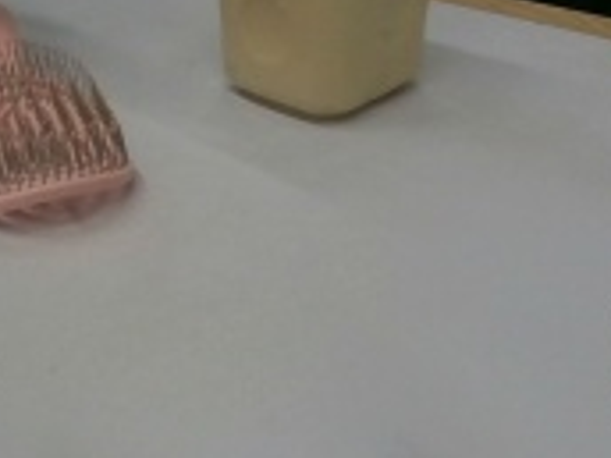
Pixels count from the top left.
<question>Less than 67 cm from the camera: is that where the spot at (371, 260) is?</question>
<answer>yes</answer>
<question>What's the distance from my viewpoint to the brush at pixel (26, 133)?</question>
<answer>approximately 32.6 cm</answer>
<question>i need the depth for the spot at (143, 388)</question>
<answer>approximately 22.3 cm</answer>
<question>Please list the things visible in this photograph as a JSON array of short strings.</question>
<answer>["brush", "container with rounded corners", "tabletop"]</answer>
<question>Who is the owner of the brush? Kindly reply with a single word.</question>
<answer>Unknown</answer>
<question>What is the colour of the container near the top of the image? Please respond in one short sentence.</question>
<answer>The container is pale yellow.</answer>
